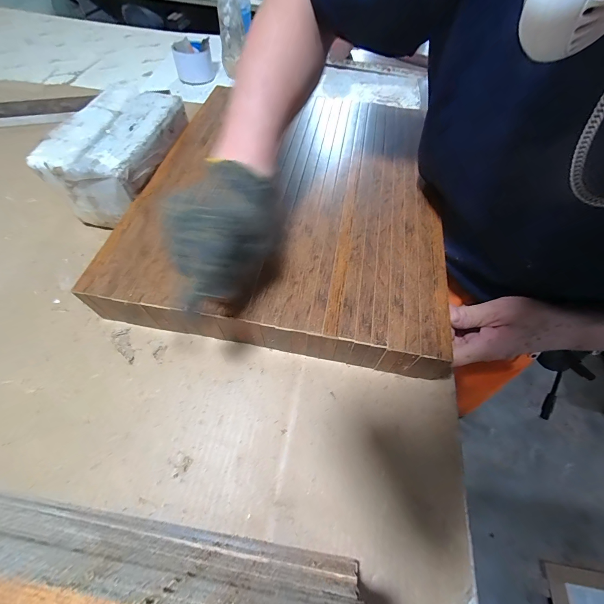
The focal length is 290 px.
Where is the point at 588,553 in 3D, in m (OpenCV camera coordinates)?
(0.908, 0.799, 0.916)

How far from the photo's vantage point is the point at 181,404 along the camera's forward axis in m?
0.300

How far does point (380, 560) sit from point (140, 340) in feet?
1.054

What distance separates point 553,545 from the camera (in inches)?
36.50

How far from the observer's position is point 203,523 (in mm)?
251

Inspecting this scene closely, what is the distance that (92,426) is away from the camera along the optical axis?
28.7cm

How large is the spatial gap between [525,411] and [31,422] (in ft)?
4.797

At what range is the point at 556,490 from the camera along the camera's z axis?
102.2cm

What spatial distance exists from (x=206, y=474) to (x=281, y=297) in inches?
7.14

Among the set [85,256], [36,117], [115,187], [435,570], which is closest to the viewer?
[435,570]

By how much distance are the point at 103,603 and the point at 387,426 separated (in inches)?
9.59

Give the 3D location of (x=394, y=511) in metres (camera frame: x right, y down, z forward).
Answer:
(0.082, 0.185, 0.255)

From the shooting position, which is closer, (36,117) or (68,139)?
(68,139)

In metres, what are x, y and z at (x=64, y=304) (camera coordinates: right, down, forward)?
(-0.295, 0.003, 0.358)

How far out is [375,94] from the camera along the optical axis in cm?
67.7

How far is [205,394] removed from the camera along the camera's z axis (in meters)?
0.306

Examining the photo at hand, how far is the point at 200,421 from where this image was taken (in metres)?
0.292

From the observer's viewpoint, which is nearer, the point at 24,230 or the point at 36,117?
the point at 24,230

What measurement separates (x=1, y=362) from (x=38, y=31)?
1002mm

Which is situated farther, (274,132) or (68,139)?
(68,139)

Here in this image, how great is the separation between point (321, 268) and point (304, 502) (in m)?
0.225

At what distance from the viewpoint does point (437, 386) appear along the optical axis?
0.318m

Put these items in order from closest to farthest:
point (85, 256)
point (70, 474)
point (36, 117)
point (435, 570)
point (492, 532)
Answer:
1. point (435, 570)
2. point (70, 474)
3. point (85, 256)
4. point (36, 117)
5. point (492, 532)
